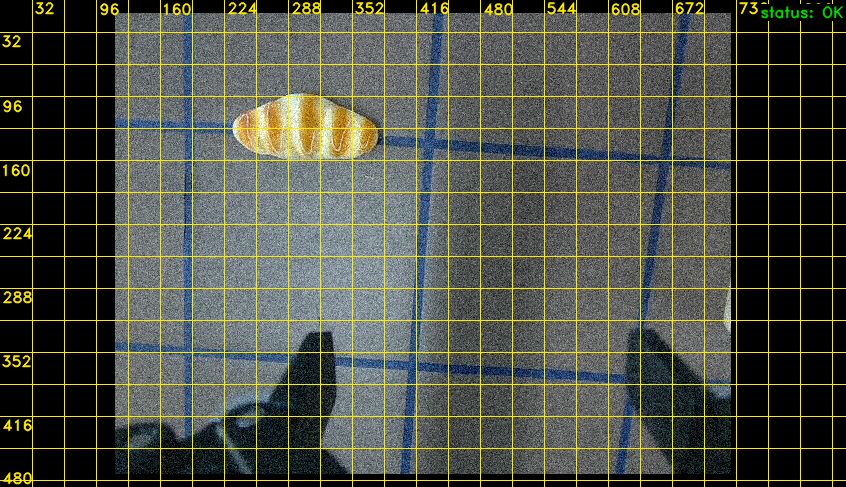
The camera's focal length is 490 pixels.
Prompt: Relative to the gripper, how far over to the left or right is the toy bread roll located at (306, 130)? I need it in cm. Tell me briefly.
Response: About 13.4 cm to the left, I think.

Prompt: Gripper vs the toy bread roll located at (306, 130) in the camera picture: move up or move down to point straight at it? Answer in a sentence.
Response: Camera frame says up.

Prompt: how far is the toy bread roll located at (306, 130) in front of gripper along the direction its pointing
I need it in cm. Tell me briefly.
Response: Approximately 26.2 cm.

